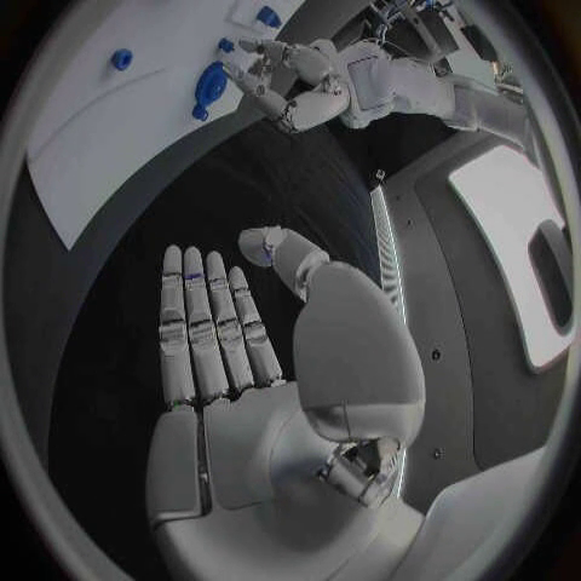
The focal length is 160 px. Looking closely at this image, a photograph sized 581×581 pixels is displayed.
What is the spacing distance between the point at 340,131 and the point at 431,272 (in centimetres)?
218.1

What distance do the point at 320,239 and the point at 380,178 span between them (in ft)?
7.67

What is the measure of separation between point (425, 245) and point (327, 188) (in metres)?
1.20

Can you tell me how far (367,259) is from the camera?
1490mm

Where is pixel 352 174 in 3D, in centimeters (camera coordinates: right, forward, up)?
(95.9, 201.1, 133.3)

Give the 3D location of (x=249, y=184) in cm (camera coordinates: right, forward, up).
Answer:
(-19.1, 77.8, 44.7)

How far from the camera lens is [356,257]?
1.34 metres

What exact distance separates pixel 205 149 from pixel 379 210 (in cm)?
253.7

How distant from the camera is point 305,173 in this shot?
45.71 inches

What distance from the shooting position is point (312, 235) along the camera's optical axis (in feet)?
3.29

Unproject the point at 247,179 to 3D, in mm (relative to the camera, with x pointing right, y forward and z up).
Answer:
(-205, 773, 470)

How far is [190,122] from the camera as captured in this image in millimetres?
181

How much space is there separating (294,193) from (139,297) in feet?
3.16

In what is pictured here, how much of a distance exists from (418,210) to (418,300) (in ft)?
3.40

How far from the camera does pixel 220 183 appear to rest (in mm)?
666

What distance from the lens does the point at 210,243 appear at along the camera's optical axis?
579 mm

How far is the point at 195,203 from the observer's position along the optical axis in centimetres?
56.9

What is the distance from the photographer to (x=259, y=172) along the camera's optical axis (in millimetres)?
845

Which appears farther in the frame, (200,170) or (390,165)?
(390,165)

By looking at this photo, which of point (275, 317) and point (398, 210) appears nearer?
point (275, 317)

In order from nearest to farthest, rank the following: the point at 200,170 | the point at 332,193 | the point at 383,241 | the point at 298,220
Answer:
the point at 200,170 → the point at 298,220 → the point at 332,193 → the point at 383,241

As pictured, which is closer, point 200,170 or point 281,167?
point 200,170

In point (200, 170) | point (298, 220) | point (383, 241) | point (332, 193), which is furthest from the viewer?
point (383, 241)
